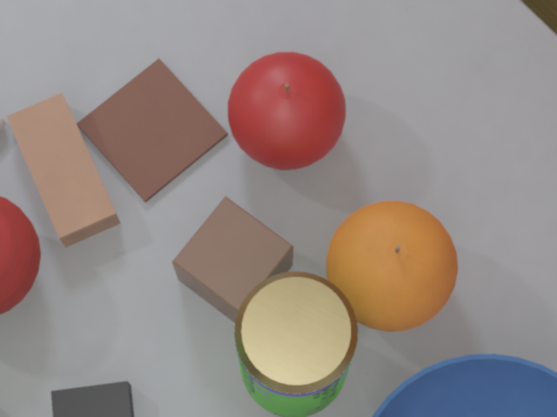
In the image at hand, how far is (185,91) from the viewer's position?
32.37 inches

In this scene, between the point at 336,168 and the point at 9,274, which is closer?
the point at 9,274

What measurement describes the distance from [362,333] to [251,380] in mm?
120

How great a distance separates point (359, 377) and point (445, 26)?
0.246m

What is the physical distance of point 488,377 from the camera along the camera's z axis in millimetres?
747

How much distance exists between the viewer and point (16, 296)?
0.746m

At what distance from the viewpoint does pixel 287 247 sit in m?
0.745

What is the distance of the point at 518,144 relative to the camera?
817 millimetres

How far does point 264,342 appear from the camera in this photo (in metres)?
0.658

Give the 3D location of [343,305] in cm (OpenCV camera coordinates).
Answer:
(3.5, 5.2, 66.3)

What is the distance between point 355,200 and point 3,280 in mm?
230

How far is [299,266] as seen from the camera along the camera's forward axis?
0.795m

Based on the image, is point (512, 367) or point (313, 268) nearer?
point (512, 367)

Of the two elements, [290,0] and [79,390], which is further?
[290,0]

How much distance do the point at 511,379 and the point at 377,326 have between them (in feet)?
0.285

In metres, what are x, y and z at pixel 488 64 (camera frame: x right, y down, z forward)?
(0.140, -0.096, 0.833)

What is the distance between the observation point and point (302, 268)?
0.794m
